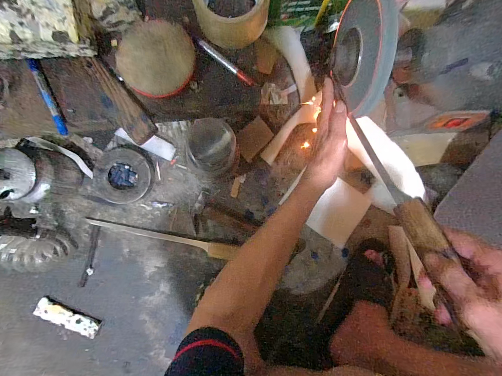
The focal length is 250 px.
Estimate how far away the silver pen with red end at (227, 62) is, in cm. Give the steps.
Opposite edges: (193, 37), (254, 85)
Physical size ≈ 10.9 cm
Apparent size = sqrt((254 - 193)^2 + (85 - 37)^2) = 78 px
Distance = focal length * physical size / apparent size = 250 * 10.9 / 78 = 34.9 cm
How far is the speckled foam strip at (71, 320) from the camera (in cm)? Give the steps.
Opposite edges: (37, 304), (98, 331)
Physical size ≈ 13.7 cm
Apparent size = sqrt((98 - 37)^2 + (331 - 304)^2) = 67 px
Distance = focal length * physical size / apparent size = 250 * 13.7 / 67 = 51.1 cm
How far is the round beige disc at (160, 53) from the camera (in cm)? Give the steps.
Opposite edges: (115, 58), (195, 58)
Physical size ≈ 10.8 cm
Apparent size = 195 - 115 = 80 px
Distance = focal length * physical size / apparent size = 250 * 10.8 / 80 = 33.8 cm
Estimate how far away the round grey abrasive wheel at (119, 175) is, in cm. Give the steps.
Opposite edges: (93, 175), (154, 175)
Physical size ≈ 12.5 cm
Apparent size = 154 - 93 = 61 px
Distance = focal length * physical size / apparent size = 250 * 12.5 / 61 = 51.2 cm
